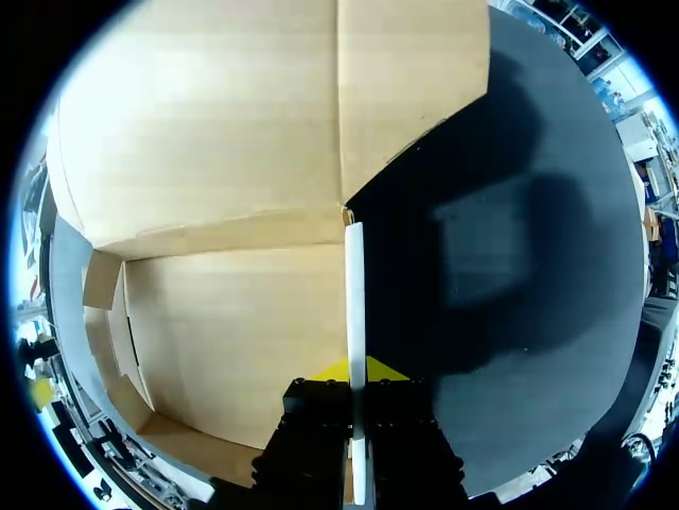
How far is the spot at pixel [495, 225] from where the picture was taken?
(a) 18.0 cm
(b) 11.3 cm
b
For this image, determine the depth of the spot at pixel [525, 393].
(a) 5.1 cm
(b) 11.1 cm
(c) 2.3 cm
b
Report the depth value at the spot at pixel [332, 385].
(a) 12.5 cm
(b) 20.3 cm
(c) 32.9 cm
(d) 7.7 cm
d
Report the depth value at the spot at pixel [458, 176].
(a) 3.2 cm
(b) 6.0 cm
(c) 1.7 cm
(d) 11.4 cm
d
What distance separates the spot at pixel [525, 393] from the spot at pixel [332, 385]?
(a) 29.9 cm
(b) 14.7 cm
b
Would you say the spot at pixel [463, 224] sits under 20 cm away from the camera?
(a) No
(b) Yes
b
